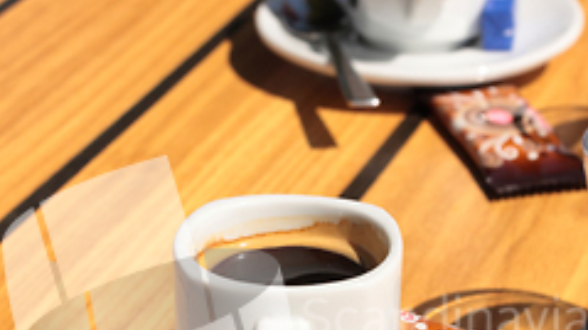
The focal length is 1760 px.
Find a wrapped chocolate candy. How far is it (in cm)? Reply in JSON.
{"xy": [508, 141], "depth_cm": 59.5}
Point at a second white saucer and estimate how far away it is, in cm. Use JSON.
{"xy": [441, 67], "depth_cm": 63.5}
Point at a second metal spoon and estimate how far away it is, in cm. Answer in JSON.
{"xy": [328, 28], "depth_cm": 66.5}
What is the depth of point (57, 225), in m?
0.560
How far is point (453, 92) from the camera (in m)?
0.634
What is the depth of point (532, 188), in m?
0.573
